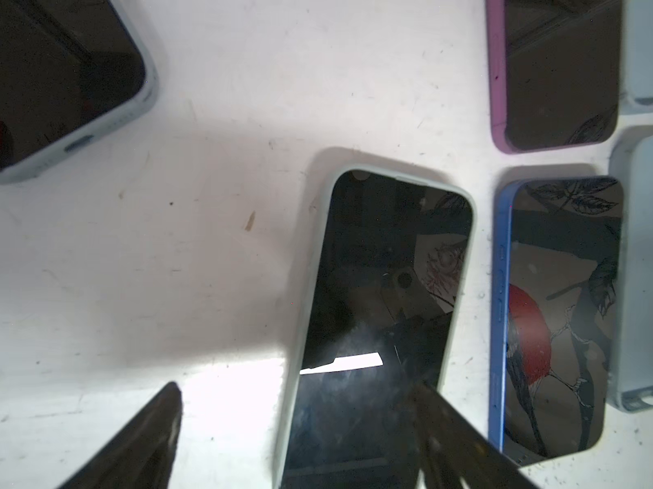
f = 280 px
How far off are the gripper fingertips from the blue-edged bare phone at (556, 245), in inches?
5.9 in away.
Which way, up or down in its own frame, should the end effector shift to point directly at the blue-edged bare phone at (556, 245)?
The gripper should go up.
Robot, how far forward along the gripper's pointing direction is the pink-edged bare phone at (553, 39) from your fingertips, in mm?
Around 96 mm to go.
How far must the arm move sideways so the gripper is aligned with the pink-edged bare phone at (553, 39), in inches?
4.9 in to the right, roughly.
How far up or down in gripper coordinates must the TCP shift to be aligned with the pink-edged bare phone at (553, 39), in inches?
Go 4.3 in up.
